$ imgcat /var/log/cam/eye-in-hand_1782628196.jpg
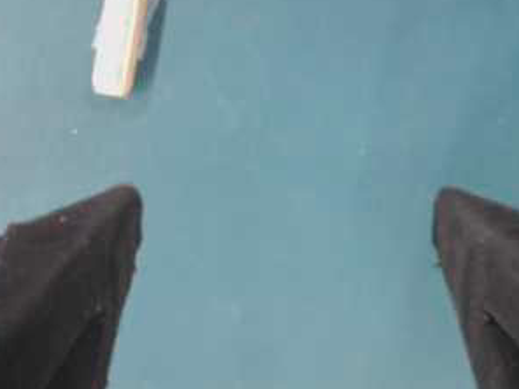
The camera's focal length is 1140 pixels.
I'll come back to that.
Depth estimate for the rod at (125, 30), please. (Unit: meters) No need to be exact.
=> Along the camera's viewing axis, the rod at (125, 30) is 0.21 metres out.
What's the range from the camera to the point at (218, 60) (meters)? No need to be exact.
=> The point at (218, 60) has a depth from the camera of 0.21 metres.
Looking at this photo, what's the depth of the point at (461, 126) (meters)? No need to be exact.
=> In this image, the depth of the point at (461, 126) is roughly 0.22 metres.
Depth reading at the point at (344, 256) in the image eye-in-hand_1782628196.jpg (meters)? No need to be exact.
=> The distance from the camera to the point at (344, 256) in the image eye-in-hand_1782628196.jpg is 0.22 metres.
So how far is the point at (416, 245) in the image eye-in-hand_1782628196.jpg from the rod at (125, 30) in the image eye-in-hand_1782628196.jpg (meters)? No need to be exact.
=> In the real scene, the point at (416, 245) in the image eye-in-hand_1782628196.jpg and the rod at (125, 30) in the image eye-in-hand_1782628196.jpg are separated by 0.07 metres, point to point.
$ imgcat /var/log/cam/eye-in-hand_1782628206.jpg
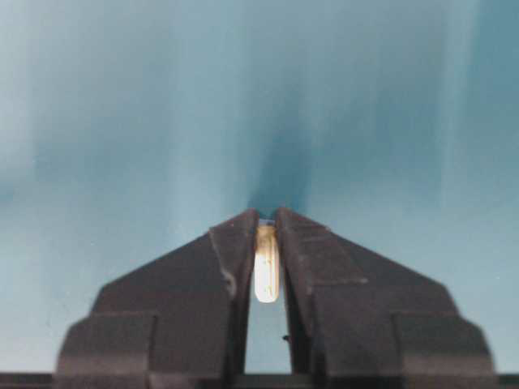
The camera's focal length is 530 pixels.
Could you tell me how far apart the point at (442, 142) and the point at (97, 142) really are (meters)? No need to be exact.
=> Between the point at (442, 142) and the point at (97, 142), the distance is 0.10 metres.
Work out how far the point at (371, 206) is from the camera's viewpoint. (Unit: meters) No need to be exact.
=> The camera sees the point at (371, 206) at a depth of 0.15 metres.
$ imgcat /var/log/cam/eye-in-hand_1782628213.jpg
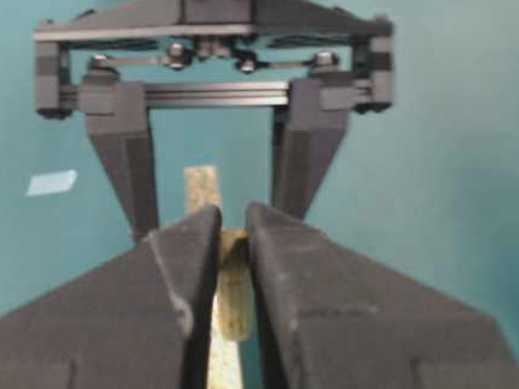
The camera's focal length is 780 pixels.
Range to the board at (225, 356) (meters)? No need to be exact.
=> The board at (225, 356) is at a depth of 0.31 metres.
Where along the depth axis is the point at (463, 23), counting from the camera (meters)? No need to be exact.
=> Along the camera's viewing axis, the point at (463, 23) is 0.59 metres out.
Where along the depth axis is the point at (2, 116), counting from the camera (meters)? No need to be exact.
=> The depth at the point at (2, 116) is 0.51 metres.
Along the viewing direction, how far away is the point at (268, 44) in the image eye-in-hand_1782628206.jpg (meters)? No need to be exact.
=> The picture puts the point at (268, 44) in the image eye-in-hand_1782628206.jpg at a depth of 0.14 metres.
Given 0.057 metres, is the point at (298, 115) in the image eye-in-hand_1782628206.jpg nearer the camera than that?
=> no
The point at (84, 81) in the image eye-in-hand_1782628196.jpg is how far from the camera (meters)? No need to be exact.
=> The range from the camera to the point at (84, 81) in the image eye-in-hand_1782628196.jpg is 0.21 metres.
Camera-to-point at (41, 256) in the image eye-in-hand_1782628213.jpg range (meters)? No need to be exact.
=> The depth at the point at (41, 256) in the image eye-in-hand_1782628213.jpg is 0.40 metres.
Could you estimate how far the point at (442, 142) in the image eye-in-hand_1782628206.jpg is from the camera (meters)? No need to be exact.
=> The point at (442, 142) in the image eye-in-hand_1782628206.jpg appears at a camera distance of 0.14 metres.
